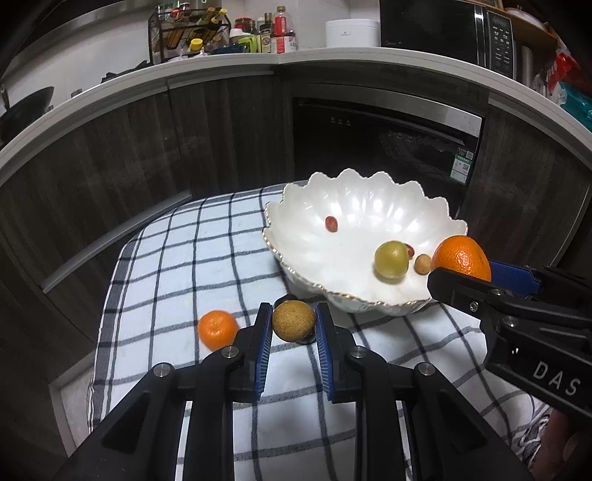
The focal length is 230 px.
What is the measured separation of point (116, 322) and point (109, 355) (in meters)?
0.05

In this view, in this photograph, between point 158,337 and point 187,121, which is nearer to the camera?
point 158,337

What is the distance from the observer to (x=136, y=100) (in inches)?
14.29

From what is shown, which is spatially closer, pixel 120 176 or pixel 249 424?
pixel 249 424

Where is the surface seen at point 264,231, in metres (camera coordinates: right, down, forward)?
(-0.032, -0.023, 0.260)

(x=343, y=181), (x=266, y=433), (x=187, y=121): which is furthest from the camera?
(x=187, y=121)

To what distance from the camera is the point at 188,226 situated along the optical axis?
0.39 metres

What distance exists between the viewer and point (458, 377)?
16.8cm

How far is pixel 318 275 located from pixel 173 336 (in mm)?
195

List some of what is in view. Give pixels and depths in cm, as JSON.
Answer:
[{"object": "white scalloped bowl", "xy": [296, 218], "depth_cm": 34.6}, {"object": "small brown round fruit", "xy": [293, 320], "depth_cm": 10.5}, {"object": "checked cloth", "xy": [178, 259], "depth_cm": 32.2}]

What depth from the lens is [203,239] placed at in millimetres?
358

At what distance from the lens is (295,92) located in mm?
626

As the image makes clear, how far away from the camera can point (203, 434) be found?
41mm

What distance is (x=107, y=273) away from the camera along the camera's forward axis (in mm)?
510

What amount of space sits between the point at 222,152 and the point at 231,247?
1.433 feet

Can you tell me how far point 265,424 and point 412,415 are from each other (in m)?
0.16

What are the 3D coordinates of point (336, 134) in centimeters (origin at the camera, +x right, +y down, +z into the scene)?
(13.4, -35.8, 62.1)

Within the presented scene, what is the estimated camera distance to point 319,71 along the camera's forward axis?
0.52 m
